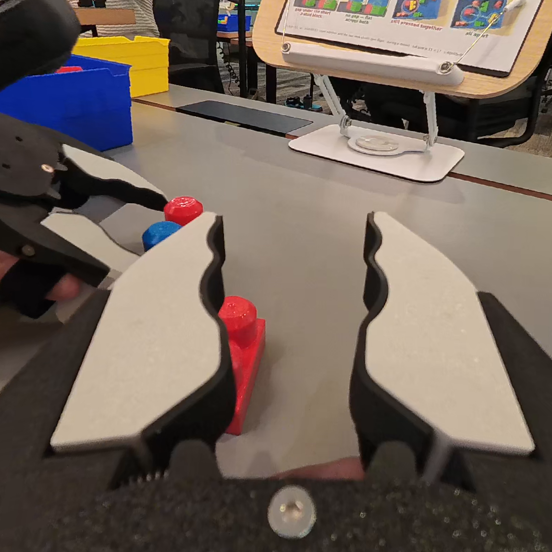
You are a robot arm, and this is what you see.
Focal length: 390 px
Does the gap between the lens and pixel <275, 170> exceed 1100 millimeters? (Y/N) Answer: N
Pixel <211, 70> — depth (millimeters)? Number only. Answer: 1466
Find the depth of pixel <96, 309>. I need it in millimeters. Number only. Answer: 89
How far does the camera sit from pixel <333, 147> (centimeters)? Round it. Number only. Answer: 54
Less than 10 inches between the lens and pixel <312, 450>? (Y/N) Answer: Y
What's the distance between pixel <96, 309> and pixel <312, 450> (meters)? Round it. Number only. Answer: 0.14
